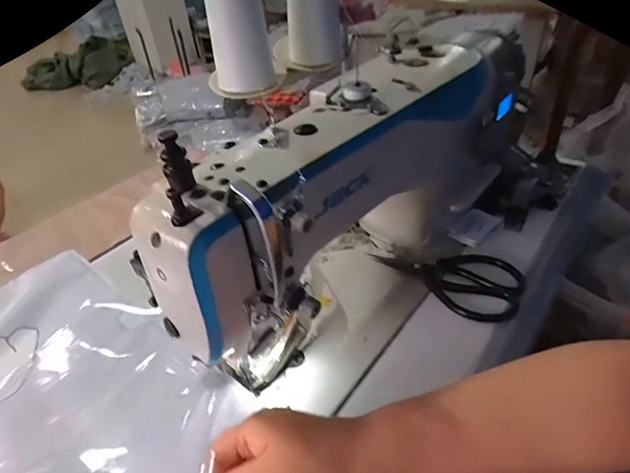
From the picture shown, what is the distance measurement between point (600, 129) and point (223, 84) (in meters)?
0.780

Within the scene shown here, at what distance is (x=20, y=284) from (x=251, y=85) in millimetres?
414

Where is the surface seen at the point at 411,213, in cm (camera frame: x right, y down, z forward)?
(12.1, -2.8, 52.9)

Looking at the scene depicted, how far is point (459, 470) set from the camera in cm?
30.5

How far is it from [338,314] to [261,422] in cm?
19.8

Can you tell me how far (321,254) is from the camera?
57.7 cm

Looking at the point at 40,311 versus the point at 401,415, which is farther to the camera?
the point at 40,311

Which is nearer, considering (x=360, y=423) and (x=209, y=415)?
(x=360, y=423)

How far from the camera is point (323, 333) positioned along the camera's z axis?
1.559 ft

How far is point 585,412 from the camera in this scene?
0.314 metres

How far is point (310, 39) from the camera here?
71.5 centimetres

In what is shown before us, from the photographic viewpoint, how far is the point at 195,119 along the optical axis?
8.529 ft

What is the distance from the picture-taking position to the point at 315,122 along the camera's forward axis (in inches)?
14.59

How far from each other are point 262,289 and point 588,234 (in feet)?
1.982

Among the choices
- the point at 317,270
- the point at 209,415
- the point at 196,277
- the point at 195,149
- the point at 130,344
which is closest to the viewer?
the point at 196,277

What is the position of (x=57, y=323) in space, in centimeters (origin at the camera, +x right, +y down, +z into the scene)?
(-29.2, 9.9, 48.3)

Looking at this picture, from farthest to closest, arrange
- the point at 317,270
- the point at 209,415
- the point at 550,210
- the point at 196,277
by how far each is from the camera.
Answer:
the point at 550,210
the point at 317,270
the point at 209,415
the point at 196,277

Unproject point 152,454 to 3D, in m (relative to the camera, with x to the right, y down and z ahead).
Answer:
(-0.138, 0.184, 0.360)

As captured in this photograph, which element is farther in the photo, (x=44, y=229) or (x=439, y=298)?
(x=44, y=229)

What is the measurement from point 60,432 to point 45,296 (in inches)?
7.46

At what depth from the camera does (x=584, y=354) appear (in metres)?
0.326

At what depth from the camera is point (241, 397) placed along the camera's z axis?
397 millimetres

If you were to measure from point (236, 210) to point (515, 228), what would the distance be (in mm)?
450
